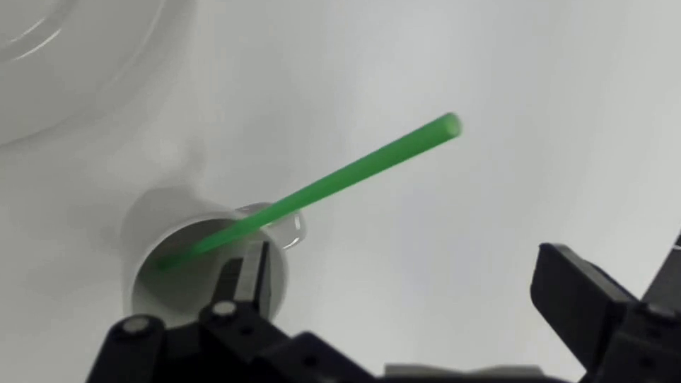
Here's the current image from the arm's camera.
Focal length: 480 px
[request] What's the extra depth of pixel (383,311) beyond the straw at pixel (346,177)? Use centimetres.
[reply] about 30.0 cm
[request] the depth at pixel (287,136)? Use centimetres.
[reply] about 37.2 cm
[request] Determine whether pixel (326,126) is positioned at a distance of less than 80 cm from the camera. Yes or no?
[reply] yes
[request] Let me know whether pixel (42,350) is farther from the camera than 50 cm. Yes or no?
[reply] no
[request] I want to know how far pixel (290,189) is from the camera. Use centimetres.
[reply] about 38.7 cm
